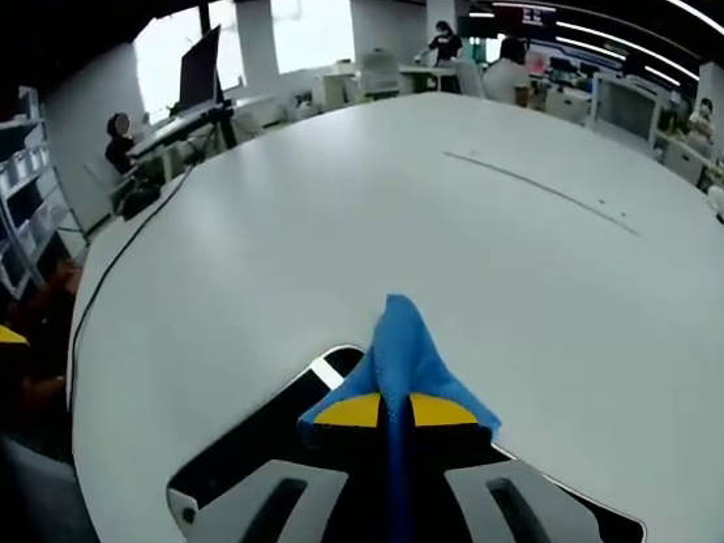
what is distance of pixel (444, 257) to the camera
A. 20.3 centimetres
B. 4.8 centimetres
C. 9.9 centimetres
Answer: A
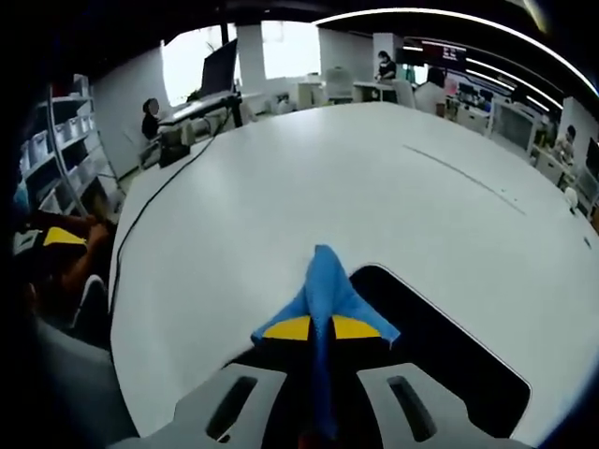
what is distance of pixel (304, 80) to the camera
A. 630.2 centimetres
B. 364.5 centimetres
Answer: B
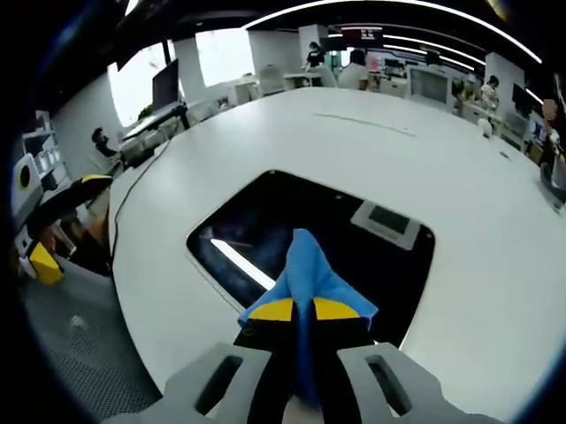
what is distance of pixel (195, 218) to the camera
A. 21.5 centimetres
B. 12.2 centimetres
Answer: A
